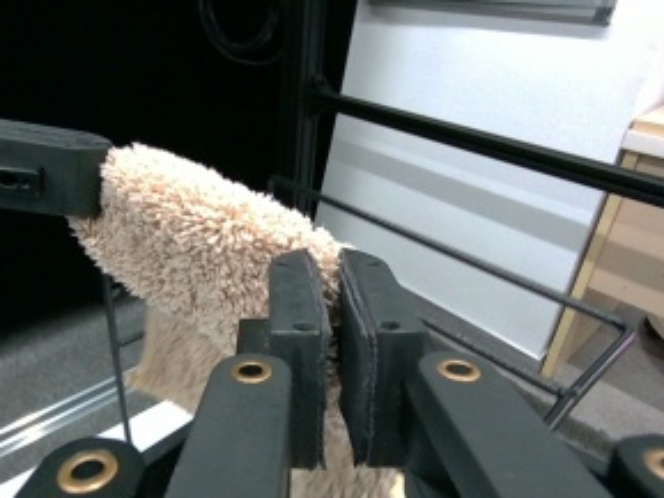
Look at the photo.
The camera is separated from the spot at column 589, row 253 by 1275 mm.
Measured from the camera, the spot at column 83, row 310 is 1596 mm away.
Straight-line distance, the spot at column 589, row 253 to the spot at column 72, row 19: 1307 mm.
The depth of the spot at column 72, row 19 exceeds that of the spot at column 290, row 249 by 911 mm.
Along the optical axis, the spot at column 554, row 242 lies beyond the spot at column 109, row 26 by 211 mm.
